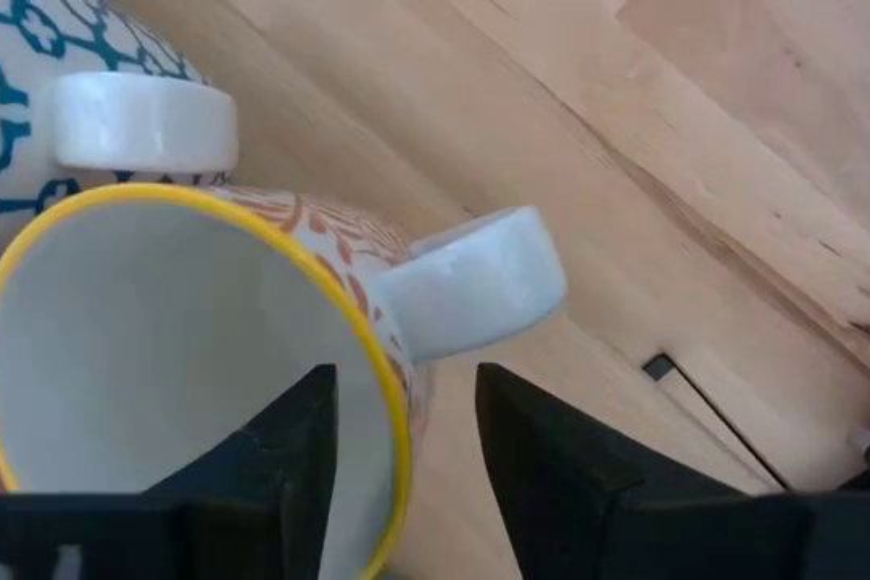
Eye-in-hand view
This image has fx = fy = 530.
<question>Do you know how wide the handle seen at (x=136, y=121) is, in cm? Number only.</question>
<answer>1.7</answer>
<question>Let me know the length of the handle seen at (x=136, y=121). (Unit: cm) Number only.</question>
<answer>3.5</answer>
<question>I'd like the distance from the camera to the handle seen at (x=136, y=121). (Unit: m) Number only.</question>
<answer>0.096</answer>
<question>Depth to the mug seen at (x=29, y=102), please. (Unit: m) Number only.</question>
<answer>0.094</answer>
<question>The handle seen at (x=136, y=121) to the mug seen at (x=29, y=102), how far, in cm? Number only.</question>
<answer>1.9</answer>
